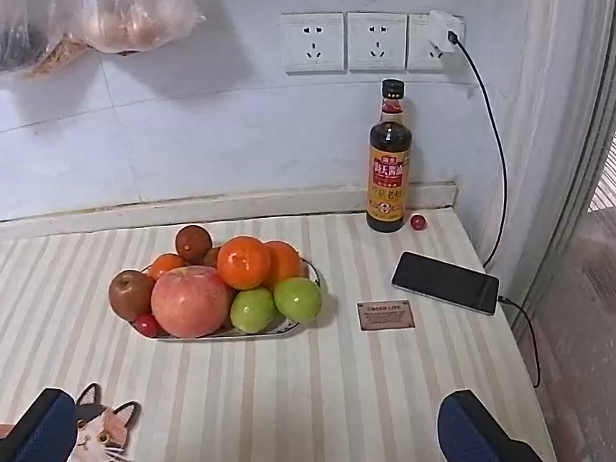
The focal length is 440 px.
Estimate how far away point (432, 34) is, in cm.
50.8
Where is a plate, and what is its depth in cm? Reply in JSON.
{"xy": [288, 326], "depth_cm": 57.0}
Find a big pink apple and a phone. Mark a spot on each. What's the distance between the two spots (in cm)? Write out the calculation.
Big pink apple: at (189, 301), depth ≈ 51.5 cm
Phone: at (446, 282), depth ≈ 60.2 cm
Gap in the image plane ≈ 35.5 cm
Depth gap = 60.2 - 51.5 = 8.7 cm
Distance = √(gap in the image plane² + depth gap²) = √(35.5² + 8.7²) = 36.6 cm
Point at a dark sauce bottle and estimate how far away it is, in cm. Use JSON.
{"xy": [388, 163], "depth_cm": 61.4}
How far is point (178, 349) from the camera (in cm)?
57.9
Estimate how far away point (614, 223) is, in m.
0.424
